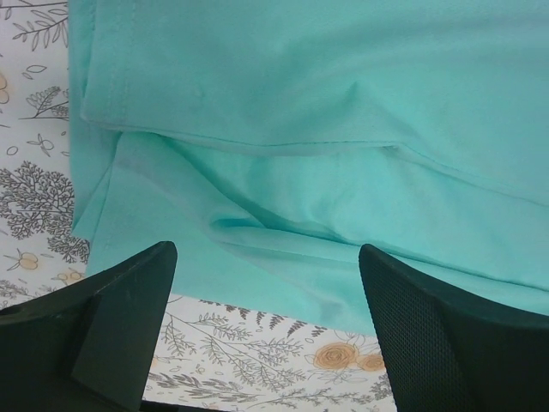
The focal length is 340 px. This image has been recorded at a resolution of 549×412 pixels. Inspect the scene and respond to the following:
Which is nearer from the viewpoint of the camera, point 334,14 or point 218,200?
point 334,14

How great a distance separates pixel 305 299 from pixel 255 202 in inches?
3.35

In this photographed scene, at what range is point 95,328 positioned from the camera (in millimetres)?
83

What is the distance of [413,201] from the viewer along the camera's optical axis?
21.5 cm

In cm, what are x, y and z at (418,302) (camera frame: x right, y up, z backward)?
(4.0, -2.5, -8.9)

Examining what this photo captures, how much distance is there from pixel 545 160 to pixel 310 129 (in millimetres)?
152

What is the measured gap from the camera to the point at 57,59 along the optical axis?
0.160m

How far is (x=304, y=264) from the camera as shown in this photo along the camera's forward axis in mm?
220

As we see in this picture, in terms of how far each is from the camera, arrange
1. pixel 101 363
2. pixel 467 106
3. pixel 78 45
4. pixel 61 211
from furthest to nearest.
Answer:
pixel 61 211 → pixel 467 106 → pixel 78 45 → pixel 101 363

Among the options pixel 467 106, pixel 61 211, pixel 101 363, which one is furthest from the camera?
pixel 61 211

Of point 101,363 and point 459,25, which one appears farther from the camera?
point 459,25

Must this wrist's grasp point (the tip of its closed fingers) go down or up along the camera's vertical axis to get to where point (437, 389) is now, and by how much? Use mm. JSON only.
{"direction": "down", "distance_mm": 25}

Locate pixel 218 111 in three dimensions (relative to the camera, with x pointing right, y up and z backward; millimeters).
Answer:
(-24, 48, -165)

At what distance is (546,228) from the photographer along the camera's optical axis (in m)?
0.235

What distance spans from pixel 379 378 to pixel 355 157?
241mm

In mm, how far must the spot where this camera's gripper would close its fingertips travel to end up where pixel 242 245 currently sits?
56

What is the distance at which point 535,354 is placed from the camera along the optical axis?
50 mm

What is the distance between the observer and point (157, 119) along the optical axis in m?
0.156

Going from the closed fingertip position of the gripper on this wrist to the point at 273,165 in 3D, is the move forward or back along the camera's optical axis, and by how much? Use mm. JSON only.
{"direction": "forward", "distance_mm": 47}

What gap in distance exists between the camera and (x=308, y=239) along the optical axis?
8.41 inches

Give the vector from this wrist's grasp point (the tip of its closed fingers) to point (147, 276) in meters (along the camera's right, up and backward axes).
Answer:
(-0.040, -0.006, 0.033)

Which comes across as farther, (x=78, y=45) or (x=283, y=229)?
(x=283, y=229)

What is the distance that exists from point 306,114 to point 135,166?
95 millimetres

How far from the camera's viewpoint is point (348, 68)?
16.9 centimetres

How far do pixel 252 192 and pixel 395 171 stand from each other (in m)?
0.087

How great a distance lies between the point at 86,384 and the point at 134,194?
129 mm

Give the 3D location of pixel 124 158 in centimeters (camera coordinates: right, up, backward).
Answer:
(-7.4, 2.6, -17.4)
